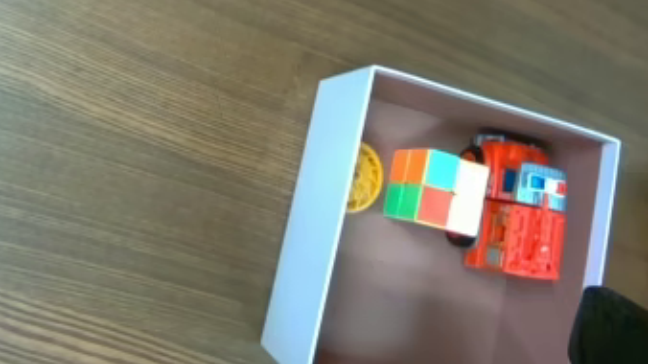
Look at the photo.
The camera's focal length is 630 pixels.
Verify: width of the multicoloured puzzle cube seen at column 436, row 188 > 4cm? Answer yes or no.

yes

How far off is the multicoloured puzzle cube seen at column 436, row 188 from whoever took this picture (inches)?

16.4in

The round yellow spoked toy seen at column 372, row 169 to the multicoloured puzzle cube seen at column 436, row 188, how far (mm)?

53mm

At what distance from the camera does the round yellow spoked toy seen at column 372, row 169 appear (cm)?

45.5cm

